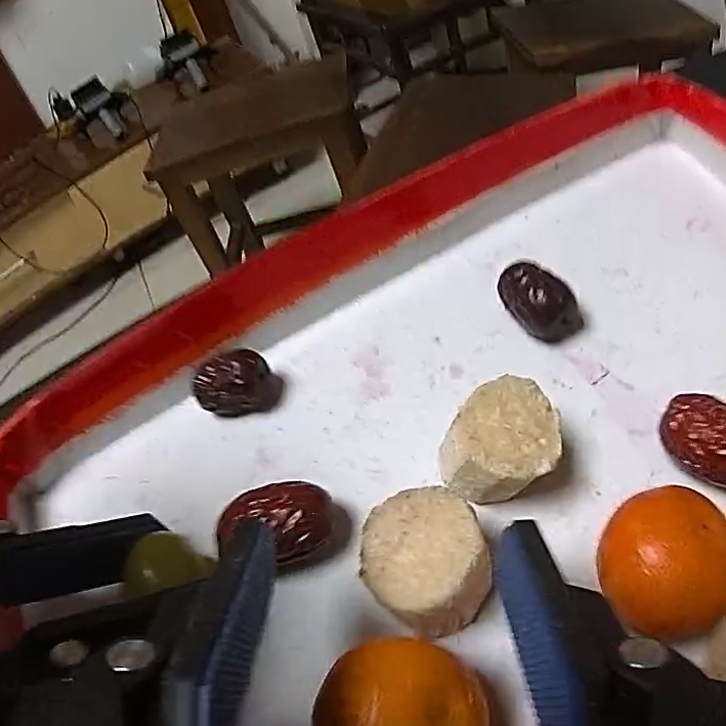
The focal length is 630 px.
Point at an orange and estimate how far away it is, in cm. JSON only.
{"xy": [401, 719], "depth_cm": 10.6}
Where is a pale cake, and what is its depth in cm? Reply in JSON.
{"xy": [427, 575], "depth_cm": 13.1}
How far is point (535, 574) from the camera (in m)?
0.101
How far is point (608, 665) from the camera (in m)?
0.077
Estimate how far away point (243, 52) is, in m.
1.557
